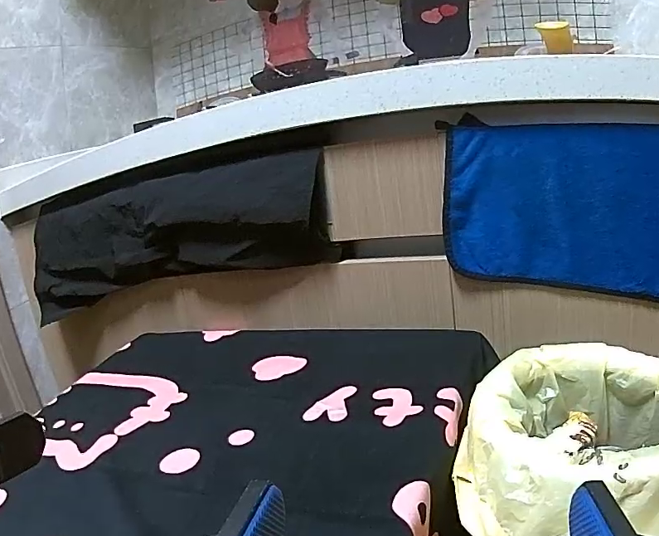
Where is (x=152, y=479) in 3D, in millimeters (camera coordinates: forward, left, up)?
(448, 181, -196)

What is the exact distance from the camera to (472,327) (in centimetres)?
63.8

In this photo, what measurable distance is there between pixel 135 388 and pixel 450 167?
504 mm

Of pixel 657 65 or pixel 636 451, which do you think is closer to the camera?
pixel 636 451

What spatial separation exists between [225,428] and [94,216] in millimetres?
515

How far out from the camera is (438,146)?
23.63 inches

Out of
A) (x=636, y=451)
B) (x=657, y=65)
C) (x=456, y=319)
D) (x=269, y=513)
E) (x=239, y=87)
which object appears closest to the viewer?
(x=269, y=513)

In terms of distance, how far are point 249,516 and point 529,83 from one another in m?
0.543

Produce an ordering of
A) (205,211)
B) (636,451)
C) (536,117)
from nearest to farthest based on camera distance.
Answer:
(636,451), (536,117), (205,211)

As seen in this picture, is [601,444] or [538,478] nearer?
[538,478]

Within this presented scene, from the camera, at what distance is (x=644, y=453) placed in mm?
312

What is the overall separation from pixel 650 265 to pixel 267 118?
1.685ft

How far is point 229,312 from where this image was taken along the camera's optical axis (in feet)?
2.603

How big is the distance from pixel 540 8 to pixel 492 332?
798 millimetres

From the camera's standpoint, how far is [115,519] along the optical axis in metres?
0.396

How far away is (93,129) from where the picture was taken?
1.225 metres

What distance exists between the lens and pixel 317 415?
50.5 centimetres

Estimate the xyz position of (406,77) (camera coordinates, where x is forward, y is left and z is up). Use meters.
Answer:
(0.568, -0.082, 0.226)

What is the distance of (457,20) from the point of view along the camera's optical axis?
3.464 ft

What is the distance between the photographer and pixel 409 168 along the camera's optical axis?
0.622 metres

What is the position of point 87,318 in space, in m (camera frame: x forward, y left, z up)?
(0.954, 0.496, -0.082)

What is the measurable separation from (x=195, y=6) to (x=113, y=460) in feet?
4.156

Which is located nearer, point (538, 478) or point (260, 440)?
point (538, 478)
